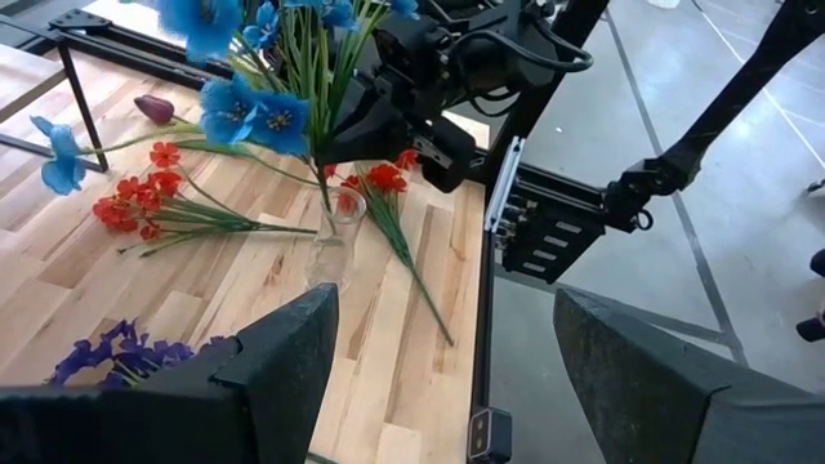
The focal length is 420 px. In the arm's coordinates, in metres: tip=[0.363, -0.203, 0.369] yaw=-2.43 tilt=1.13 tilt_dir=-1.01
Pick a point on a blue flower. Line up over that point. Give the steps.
Blue flower: pixel (252, 110)
Where the gripper would land: below the image
Error right in the image ~ -0.093 m
Error up in the image ~ 0.166 m
Image right, in the arm's axes = (cos(yaw), sin(yaw)) = (cos(-2.43), sin(-2.43)) = (-0.757, -0.653)
Image up, in the arm's axes = (-sin(yaw), cos(yaw)) = (0.653, -0.757)
Move = error right * image right + error up * image up = -0.093 * (-0.757, -0.653) + 0.166 * (0.653, -0.757) = (0.179, -0.065) m
New position = tip + move = (0.363, -0.203) + (0.179, -0.065) = (0.542, -0.268) m
Distance to move = sqrt(0.179**2 + (-0.065)**2) = 0.190 m
Lined up before moving (within 0.02 m)? 0.190 >= 0.02, so no
